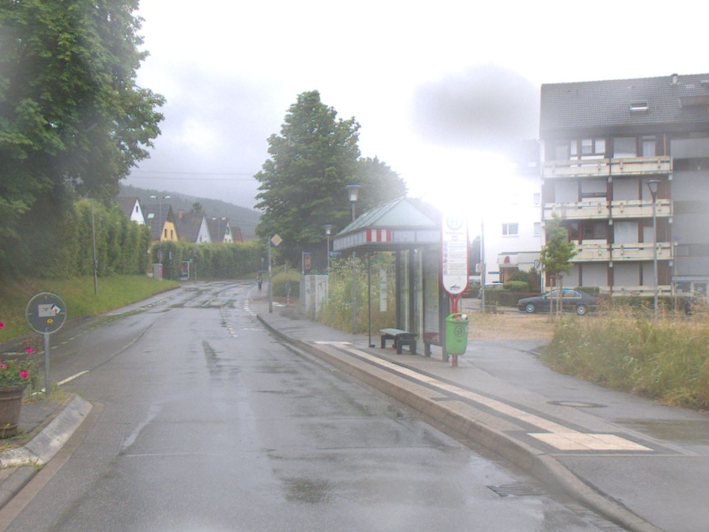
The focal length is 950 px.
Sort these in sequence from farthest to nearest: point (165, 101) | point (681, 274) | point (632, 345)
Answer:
point (681, 274)
point (165, 101)
point (632, 345)

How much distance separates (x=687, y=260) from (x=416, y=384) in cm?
5415

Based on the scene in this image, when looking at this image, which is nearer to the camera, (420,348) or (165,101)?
(420,348)

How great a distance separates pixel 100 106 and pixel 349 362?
17.1 metres

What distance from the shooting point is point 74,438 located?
32.3ft

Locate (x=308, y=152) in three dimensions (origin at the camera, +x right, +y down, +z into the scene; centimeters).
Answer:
(-330, -765, 6772)

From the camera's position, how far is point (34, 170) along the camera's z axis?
1269 inches

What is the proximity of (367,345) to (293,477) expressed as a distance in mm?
15575

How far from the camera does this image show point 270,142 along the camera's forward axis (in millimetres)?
72000

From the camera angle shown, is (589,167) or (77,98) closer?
(77,98)

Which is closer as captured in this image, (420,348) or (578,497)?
(578,497)

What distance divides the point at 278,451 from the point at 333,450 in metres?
0.53

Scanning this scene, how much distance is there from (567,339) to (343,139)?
5029cm

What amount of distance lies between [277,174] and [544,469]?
63104 mm

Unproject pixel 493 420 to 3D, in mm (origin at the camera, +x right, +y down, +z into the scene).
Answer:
(1489, 1577, 10255)

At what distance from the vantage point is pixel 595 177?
6541 centimetres

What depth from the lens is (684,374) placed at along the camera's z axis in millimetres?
12396

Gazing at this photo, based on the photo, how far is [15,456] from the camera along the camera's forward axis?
8148mm

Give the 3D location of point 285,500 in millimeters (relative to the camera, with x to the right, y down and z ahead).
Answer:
(-505, 1646, 6982)

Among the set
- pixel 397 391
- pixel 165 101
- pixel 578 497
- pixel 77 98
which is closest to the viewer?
pixel 578 497

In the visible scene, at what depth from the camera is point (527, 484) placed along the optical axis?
7.89m

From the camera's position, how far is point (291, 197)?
68.7 m

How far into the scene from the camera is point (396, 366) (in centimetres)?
1715
